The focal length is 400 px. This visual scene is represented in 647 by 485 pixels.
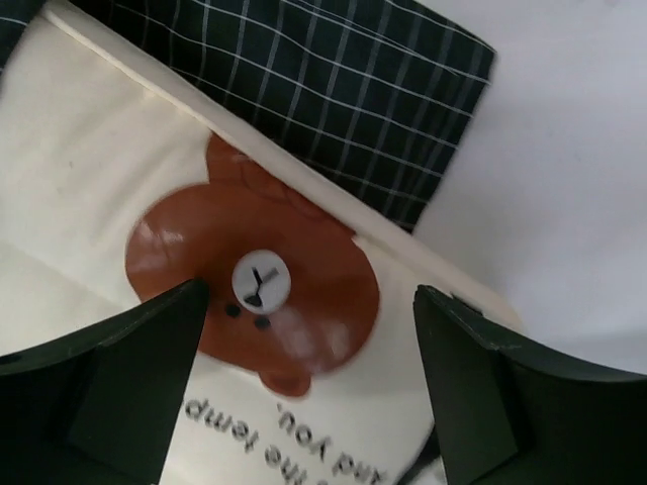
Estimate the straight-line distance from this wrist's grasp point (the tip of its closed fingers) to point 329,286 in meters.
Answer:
0.010

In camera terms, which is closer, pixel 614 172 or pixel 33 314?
pixel 33 314

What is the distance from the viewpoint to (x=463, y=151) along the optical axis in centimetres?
22.1

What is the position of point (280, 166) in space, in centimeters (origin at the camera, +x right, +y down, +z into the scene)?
(-1.6, -3.0, 15.0)

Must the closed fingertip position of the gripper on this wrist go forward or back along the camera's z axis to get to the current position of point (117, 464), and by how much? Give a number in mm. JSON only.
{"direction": "back", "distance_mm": 61}

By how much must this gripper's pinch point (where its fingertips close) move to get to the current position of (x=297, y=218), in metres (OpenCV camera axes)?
(-0.004, -0.027, 0.001)

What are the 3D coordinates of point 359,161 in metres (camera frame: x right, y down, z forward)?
(0.019, -0.046, 0.215)

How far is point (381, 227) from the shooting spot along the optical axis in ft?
0.534

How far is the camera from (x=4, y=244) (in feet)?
0.504

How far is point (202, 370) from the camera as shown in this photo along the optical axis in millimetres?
165

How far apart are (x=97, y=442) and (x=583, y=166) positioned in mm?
258

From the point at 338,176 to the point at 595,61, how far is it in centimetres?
14.7

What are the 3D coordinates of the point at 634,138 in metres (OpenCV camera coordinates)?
(0.174, -0.060, 0.220)

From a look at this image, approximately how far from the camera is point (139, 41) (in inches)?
7.65

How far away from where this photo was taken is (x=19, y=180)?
149 millimetres

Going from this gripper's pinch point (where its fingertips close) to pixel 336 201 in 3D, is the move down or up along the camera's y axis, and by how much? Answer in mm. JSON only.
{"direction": "up", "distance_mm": 34}

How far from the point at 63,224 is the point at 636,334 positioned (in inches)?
13.59

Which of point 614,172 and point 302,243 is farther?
point 614,172

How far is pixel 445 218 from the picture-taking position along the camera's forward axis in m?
0.236

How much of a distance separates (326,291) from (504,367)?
0.283 ft

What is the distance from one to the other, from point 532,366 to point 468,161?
173 mm

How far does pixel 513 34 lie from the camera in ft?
0.654

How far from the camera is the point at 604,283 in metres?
0.255

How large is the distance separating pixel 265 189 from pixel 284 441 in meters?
0.108
